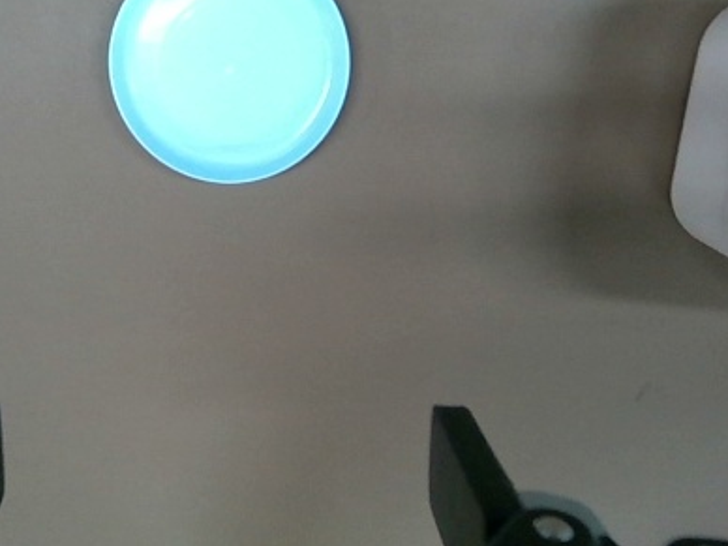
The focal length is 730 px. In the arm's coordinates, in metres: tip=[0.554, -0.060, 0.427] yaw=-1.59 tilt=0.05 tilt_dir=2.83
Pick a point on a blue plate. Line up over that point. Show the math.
Blue plate: pixel (227, 45)
Going straight down, the gripper lands at: (256, 177)
Offset right in the image ≈ -0.020 m
Offset up in the image ≈ 0.104 m
Image right, in the arm's axes = (cos(yaw), sin(yaw)) = (cos(-1.59), sin(-1.59)) = (-0.019, -1.000)
Image up, in the arm's axes = (-sin(yaw), cos(yaw)) = (1.000, -0.019)
Move = offset right · image right + offset up · image up = -0.020 · (-0.019, -1.000) + 0.104 · (1.000, -0.019) = (0.104, 0.018) m
New position = tip + move = (0.554, -0.060) + (0.104, 0.018) = (0.658, -0.042) m
Distance to move = √(0.104² + 0.018²) = 0.106 m
Already lined up (within 0.02 m)? 0.106 ≥ 0.02, so no
